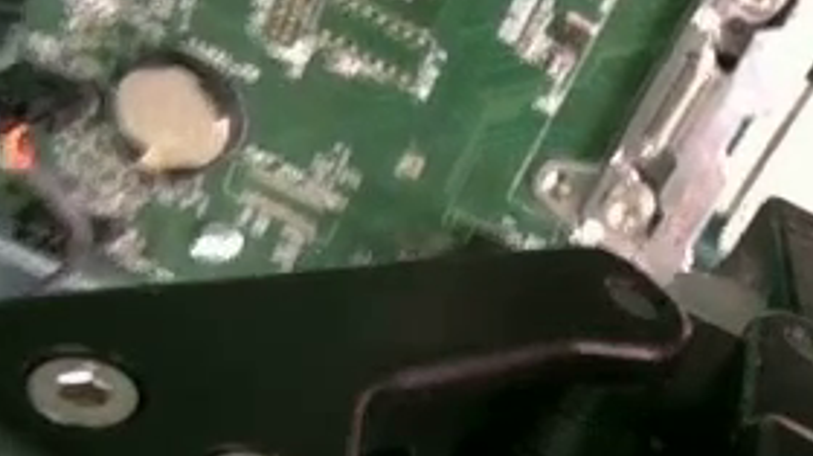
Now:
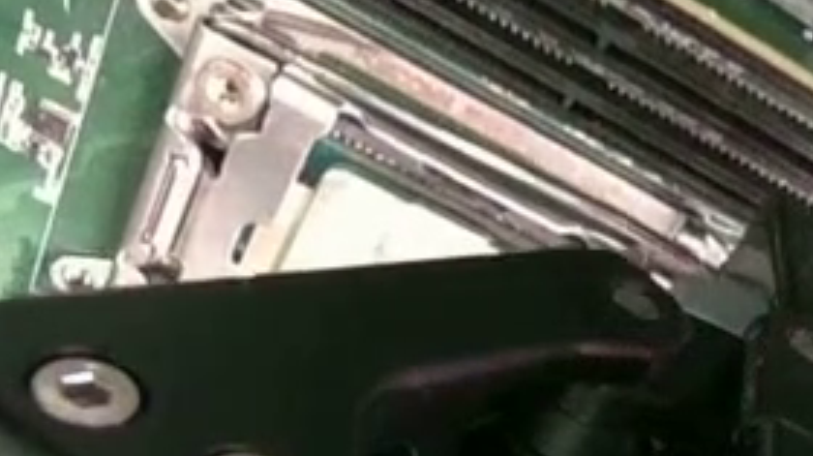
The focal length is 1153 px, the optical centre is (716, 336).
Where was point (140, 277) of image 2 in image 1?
[628, 176]
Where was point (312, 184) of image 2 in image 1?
out of view
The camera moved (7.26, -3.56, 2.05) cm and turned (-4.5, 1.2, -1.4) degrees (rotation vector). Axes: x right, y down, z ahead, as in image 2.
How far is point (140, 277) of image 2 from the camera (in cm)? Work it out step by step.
Match in image 1: (628, 176)
Lens distortion: small
With the camera's turn undone = (628, 176) rotated by (4.5, -1.2, 1.4) degrees = (607, 80)
Parallax in x = 607 - 140 = 467 px
Pixels from centre = 607 - 716 = -109 px
Depth = (focal length * move right - pixels from centre * move ahead) / parallax = (1153 * 7.26 - (-109) * 2.05) / 467 = (8370.78 - (-223.45)) / 467 = 8594.23 / 467 = 18.4 cm
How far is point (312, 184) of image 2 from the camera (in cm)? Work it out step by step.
Match in image 1: out of view, so can't triangulate
Depth by eye ~ 16.7 cm
